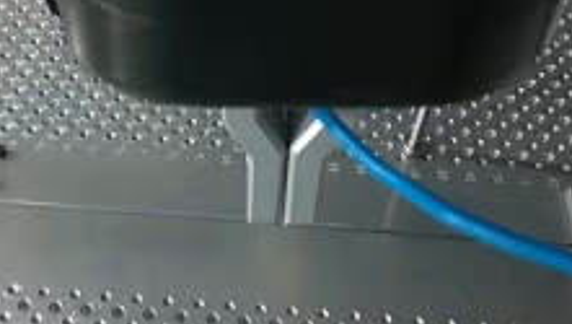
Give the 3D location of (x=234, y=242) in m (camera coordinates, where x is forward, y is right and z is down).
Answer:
(0.534, -0.035, 0.055)

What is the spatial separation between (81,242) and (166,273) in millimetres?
63

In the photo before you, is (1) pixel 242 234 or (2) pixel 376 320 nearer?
(2) pixel 376 320

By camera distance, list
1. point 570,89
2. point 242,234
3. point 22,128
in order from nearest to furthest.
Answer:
point 242,234 → point 22,128 → point 570,89

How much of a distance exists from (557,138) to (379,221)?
169 millimetres

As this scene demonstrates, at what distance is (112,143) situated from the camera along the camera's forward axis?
58.2 centimetres

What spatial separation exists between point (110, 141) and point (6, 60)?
12.7cm

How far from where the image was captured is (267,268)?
52.3cm

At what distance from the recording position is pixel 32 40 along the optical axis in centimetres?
64.9

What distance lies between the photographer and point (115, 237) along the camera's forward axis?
52.7 cm

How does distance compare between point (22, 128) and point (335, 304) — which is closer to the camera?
point (335, 304)

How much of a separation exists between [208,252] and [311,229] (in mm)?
75

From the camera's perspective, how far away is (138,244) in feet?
1.722

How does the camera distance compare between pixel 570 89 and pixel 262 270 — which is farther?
pixel 570 89

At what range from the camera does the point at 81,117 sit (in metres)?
0.596

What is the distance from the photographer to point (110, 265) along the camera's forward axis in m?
0.513

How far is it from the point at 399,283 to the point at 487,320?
0.058 m

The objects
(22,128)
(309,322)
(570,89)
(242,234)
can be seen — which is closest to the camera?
(309,322)

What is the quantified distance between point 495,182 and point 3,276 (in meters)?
0.352

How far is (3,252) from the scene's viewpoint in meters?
0.511

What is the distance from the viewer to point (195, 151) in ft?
1.916

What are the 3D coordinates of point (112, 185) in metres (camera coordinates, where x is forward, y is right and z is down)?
(0.556, -0.124, 0.017)

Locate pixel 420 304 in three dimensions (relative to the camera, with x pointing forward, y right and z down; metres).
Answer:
(0.516, 0.086, 0.092)
